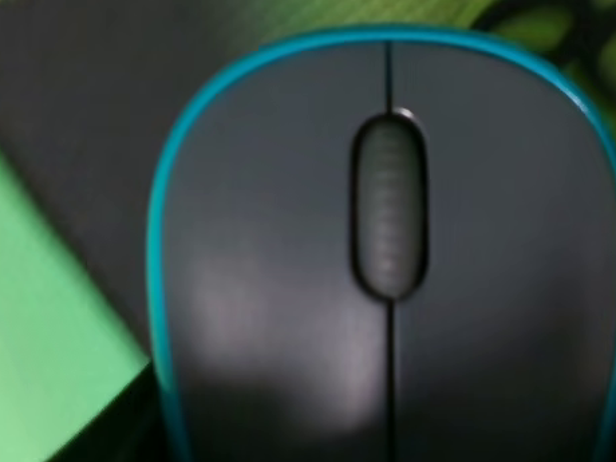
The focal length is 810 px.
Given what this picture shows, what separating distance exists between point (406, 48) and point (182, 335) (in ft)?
0.132

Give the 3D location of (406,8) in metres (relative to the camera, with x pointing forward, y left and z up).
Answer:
(0.186, -0.023, 0.051)

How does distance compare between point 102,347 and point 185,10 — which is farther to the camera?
point 102,347

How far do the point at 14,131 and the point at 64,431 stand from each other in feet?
0.268

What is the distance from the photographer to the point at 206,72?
19.3cm

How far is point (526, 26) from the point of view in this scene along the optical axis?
0.607ft

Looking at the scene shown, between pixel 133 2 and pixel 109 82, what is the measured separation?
20 mm

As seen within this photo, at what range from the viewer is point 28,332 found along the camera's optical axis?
217 millimetres

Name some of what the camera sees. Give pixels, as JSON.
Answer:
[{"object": "mouse", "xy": [391, 268]}]

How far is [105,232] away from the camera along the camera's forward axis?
8.14 inches

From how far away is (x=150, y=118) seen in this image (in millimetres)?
197

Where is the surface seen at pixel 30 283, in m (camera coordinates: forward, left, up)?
(0.213, 0.070, -0.013)

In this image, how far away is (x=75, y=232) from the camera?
20.7 cm

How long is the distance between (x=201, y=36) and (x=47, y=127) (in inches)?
1.72

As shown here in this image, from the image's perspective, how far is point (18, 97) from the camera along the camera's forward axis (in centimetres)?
19.7

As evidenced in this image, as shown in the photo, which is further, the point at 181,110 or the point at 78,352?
the point at 78,352

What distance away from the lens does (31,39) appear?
193mm
